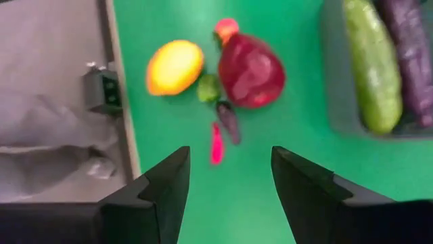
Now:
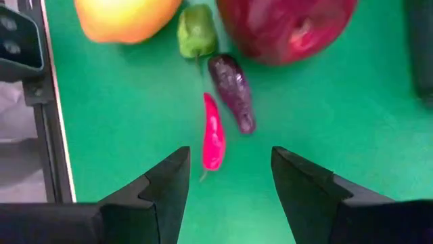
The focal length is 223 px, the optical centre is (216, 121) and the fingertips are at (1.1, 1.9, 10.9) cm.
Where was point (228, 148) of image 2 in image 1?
[226, 152]
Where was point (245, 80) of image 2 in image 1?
[235, 115]
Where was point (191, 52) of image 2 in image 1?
[205, 101]
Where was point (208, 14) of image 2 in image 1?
[214, 81]
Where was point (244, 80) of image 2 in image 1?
[234, 115]
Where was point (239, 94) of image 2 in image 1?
[232, 122]
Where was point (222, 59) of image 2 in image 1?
[222, 104]
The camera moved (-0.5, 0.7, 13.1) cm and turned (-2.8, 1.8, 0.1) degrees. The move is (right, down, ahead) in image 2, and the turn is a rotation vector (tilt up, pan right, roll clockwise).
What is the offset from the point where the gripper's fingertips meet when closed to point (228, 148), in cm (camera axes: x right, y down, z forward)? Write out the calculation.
Same point in image 1: (226, 152)
Lens distortion: small
Without the rotation = (226, 152) rotated by (2.8, -1.8, -0.1) degrees = (219, 141)
Disparity in x = 219 - 228 = -9 px, too small to triangulate
Depth ≈ 16.4 cm
Right of the camera = (x - centre x) · depth / focal length = (228 - 216) · 16.4 / 223 = 0.9 cm
Down from the camera = (y - centre y) · depth / focal length = (148 - 121) · 16.4 / 223 = 2.0 cm
Offset = (right, down, depth) - fingertips = (0.9, 2.0, 16.4) - (1.1, 1.9, 10.9) = (-0.2, 0.1, 5.5) cm
Between the fingers? no
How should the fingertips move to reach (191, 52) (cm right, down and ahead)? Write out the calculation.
Same point in image 1: (205, 101)
Lens distortion: small
Without the rotation = (205, 101) rotated by (2.8, -1.8, -0.1) degrees = (198, 90)
Disparity in y = 90 - 52 = 38 px
Pixels from centre = 90 - 121 = -31 px
Depth = (focal length · move down - pixels from centre · move ahead) / disparity = (223 · 0.7 - (-31) · 13.1) / 38 = (156.1 - (-406.1)) / 38 = 562.2 / 38 = 14.8 cm
Right of the camera = (x - centre x) · depth / focal length = (191 - 216) · 14.8 / 223 = -1.7 cm
Down from the camera = (y - centre y) · depth / focal length = (52 - 121) · 14.8 / 223 = -4.6 cm
Offset = (right, down, depth) - fingertips = (-1.7, -4.6, 14.8) - (1.1, 1.9, 10.9) = (-2.8, -6.5, 3.9) cm
Between the fingers? no
